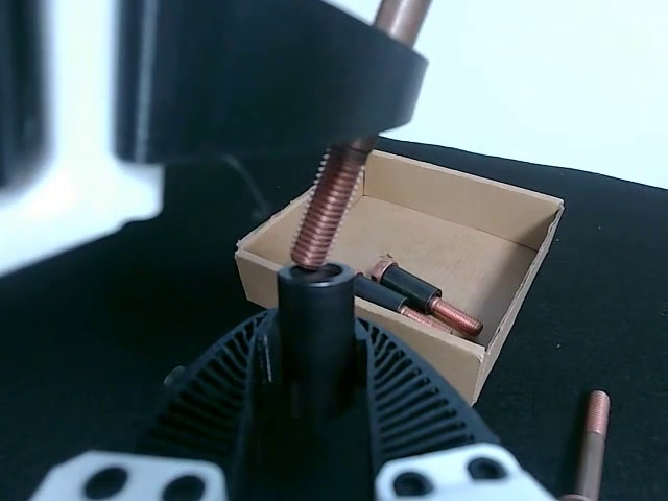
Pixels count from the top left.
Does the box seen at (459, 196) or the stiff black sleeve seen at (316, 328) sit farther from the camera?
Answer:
the box
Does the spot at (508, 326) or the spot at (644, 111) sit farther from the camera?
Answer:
the spot at (644, 111)
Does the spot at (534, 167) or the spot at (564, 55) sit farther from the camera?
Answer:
the spot at (534, 167)
